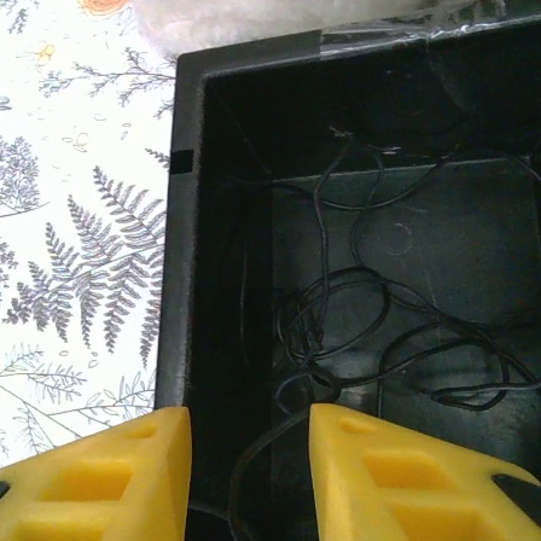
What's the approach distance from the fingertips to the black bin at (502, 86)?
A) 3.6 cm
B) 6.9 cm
B
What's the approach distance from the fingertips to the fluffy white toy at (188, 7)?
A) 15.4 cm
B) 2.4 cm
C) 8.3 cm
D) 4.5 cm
A
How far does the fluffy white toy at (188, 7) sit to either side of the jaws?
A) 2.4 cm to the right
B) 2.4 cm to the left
B
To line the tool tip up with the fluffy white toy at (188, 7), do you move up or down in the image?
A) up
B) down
A
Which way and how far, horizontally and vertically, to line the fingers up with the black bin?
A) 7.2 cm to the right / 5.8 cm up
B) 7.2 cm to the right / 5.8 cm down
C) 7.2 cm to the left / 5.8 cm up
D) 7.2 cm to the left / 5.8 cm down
A
